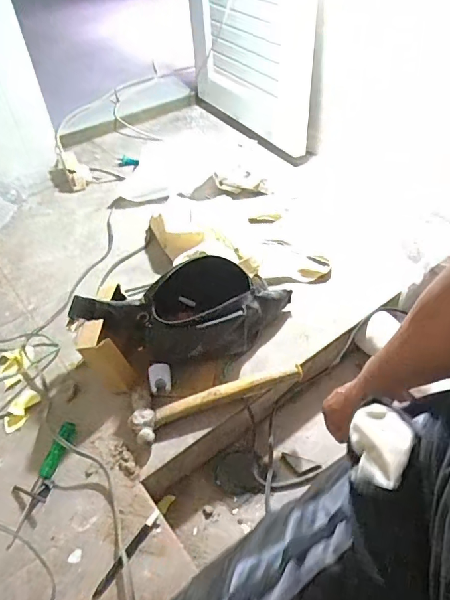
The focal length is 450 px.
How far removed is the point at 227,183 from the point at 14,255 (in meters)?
0.611

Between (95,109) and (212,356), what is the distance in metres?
1.162

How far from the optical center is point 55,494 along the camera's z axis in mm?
712

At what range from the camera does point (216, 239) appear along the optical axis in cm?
102.9

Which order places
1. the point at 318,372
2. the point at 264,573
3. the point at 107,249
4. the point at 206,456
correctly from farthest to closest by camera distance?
the point at 107,249 > the point at 318,372 > the point at 206,456 > the point at 264,573

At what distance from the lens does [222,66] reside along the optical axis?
1.545m

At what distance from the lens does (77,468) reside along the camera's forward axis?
2.438 feet

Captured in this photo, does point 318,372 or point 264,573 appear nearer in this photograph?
point 264,573

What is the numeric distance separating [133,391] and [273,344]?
288mm

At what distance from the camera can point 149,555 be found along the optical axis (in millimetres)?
640

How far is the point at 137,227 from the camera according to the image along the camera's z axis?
119.3 centimetres

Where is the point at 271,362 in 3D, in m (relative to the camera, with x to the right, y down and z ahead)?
(0.088, 0.118, 0.862)

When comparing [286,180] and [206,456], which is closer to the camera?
[206,456]

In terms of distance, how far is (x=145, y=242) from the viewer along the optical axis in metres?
1.149

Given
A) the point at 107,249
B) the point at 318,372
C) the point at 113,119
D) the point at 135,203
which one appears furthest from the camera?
the point at 113,119

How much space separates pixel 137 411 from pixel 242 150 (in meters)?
1.004

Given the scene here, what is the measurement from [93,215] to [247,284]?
61.6 cm

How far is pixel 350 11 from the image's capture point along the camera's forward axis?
0.944 m

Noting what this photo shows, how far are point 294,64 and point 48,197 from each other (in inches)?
32.08

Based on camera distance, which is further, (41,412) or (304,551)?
(41,412)

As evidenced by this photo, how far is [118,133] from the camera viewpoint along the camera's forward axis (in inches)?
62.78

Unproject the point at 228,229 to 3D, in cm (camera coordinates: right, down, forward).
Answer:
(0.9, -17.3, 110.6)

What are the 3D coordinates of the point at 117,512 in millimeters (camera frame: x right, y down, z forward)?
(-162, 322, 684)
